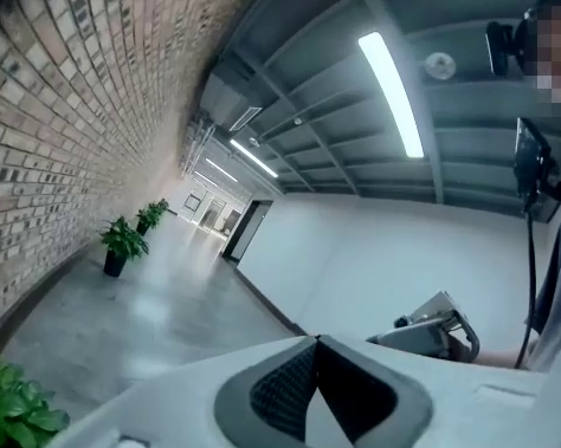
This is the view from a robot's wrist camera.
### Please tell me the depth of pixel (217, 162) as seen from the camera.
4.24 m

### How far away from the viewer does pixel (354, 281) sit?
2.38 m

### What's the distance between pixel (354, 281) and pixel (262, 307)?
1.88 m

### Which is at a greater distance from the camera, pixel (442, 220) or pixel (262, 307)?
pixel (262, 307)

### does pixel (281, 284) sit closer to the lens than pixel (366, 298) does
Reply YES or NO.
NO

